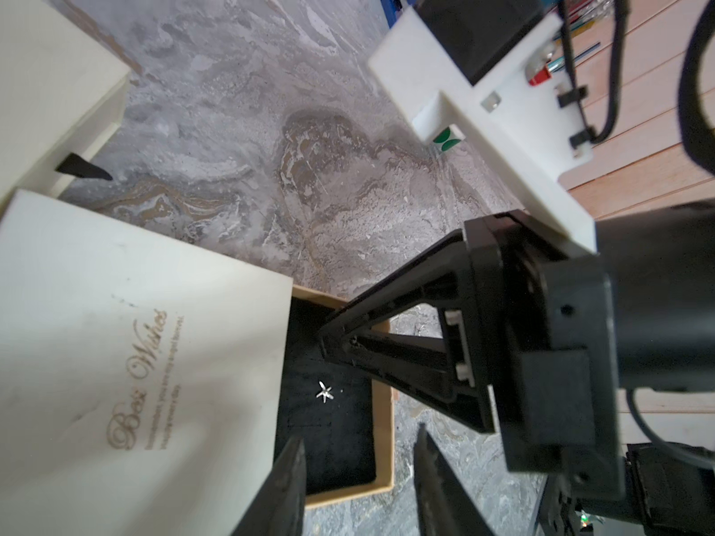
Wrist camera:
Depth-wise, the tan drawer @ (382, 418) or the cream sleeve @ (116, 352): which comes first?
cream sleeve
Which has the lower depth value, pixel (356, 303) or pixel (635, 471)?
pixel (356, 303)
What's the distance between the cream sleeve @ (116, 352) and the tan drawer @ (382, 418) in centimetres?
12.7
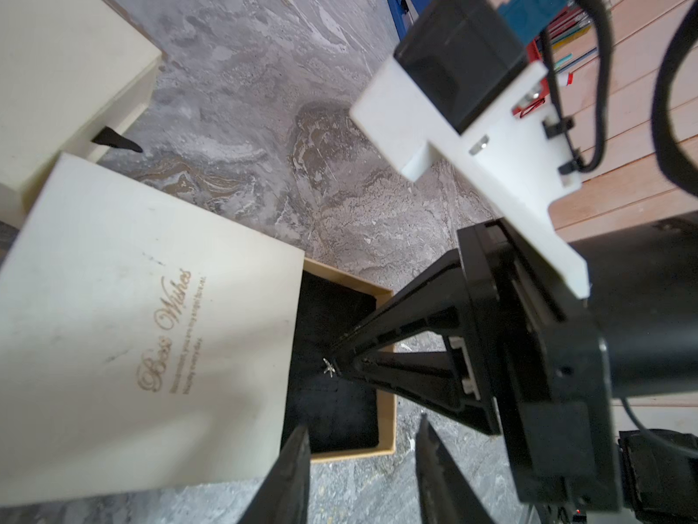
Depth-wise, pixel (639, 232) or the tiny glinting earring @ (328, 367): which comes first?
pixel (639, 232)
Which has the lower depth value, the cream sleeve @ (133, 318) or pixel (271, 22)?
cream sleeve @ (133, 318)
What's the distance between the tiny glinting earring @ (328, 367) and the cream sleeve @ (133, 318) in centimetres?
9.0
